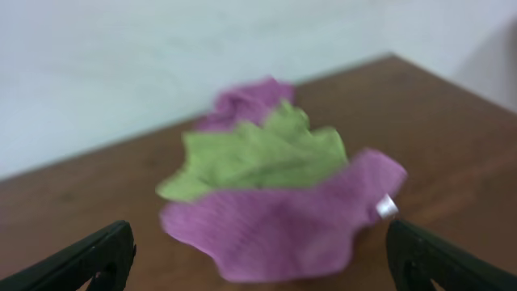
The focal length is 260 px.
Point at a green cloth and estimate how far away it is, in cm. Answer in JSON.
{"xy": [277, 156], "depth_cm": 34.2}
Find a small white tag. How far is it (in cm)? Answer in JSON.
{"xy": [386, 207], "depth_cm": 30.3}
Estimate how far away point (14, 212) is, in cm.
39.8
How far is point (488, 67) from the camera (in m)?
0.627
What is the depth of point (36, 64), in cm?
38.2
